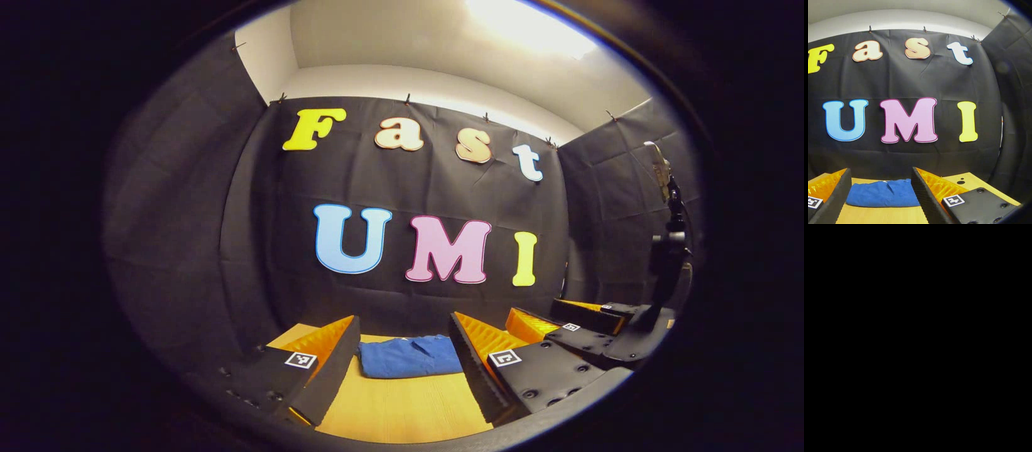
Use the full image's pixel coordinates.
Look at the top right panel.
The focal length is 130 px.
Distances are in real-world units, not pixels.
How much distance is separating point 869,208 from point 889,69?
0.958 metres

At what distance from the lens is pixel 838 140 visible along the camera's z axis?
2.189ft

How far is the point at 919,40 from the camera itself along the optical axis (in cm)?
96.4

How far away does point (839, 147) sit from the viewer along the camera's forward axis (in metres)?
0.666

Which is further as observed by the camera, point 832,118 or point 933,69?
point 933,69

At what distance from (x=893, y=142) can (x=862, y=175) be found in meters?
0.349

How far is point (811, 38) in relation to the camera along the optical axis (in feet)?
2.384

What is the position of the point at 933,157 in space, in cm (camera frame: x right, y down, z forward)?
(10.7, 33.3, 78.3)

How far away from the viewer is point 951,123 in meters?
0.838

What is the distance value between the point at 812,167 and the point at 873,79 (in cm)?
91.0

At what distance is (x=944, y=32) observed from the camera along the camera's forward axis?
3.629 feet

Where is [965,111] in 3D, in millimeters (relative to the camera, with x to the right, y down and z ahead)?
(342, -10, 887)

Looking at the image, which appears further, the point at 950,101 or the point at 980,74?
the point at 980,74

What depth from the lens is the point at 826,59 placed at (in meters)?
0.720

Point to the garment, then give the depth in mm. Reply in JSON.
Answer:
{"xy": [883, 193], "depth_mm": 520}

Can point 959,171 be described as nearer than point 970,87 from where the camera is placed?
Yes

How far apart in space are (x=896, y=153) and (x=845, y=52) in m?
0.951

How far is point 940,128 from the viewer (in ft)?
2.665
